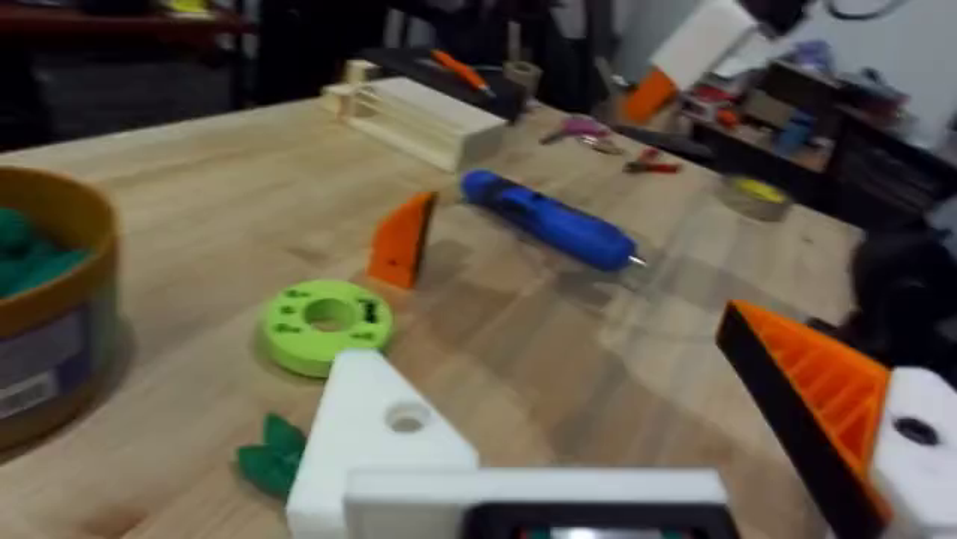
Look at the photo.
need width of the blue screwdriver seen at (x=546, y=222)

About 46 millimetres

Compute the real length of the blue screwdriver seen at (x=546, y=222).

About 214 millimetres

